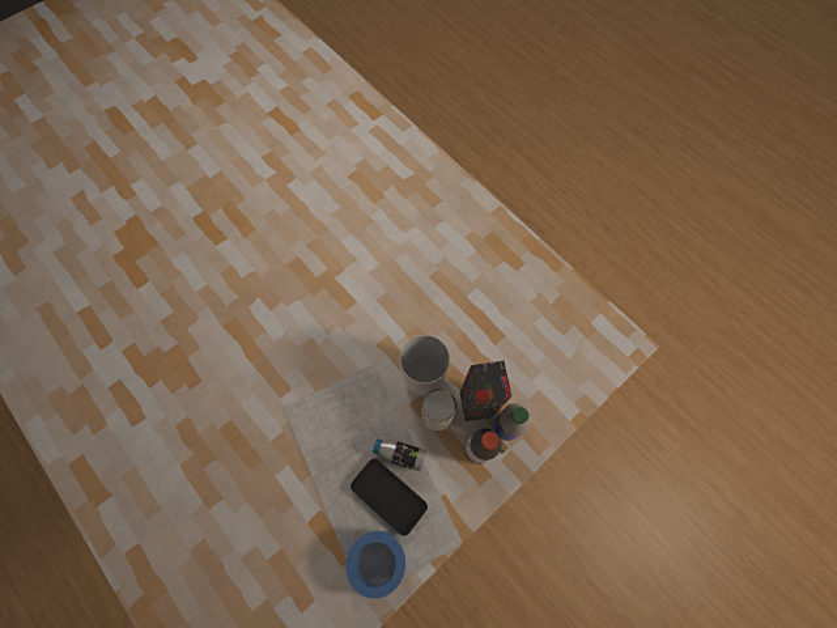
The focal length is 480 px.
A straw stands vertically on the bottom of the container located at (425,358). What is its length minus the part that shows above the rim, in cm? 15cm
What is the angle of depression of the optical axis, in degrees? 69 deg
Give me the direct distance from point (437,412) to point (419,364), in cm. 18cm
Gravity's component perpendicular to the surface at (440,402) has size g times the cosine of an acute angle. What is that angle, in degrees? 0 deg
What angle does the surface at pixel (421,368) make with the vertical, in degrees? 89 deg
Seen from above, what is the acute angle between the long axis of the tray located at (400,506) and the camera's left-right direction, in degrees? 39 deg
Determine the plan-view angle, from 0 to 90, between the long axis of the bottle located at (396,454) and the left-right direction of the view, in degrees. 17 deg
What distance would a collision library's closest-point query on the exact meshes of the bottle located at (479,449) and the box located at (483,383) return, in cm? 3cm
